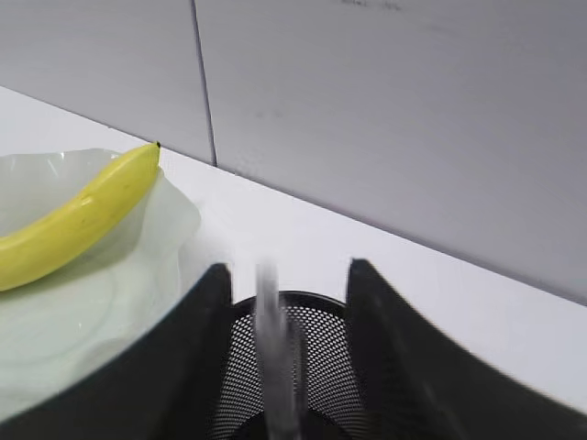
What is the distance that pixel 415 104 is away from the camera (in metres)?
0.29

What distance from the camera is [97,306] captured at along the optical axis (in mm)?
305

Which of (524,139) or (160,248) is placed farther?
(160,248)

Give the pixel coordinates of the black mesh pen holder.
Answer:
[303,368]

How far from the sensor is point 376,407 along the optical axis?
0.09 m

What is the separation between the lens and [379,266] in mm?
326

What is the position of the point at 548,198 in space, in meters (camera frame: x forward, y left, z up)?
(0.276, -0.153, 0.003)

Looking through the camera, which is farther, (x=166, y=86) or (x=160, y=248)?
(x=166, y=86)

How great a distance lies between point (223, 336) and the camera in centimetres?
10.7

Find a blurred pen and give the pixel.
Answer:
[274, 358]

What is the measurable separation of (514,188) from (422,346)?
23.7 cm

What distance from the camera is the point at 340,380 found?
0.21 m

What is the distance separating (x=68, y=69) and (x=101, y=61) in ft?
0.21

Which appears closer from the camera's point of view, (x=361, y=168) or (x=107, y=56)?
(x=361, y=168)

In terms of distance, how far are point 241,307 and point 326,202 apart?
0.649 ft

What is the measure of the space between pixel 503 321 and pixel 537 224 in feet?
0.22

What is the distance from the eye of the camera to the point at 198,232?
358mm

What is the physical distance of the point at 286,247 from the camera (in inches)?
13.44

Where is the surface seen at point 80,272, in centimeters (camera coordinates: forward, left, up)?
(32.6, 15.5, -5.0)
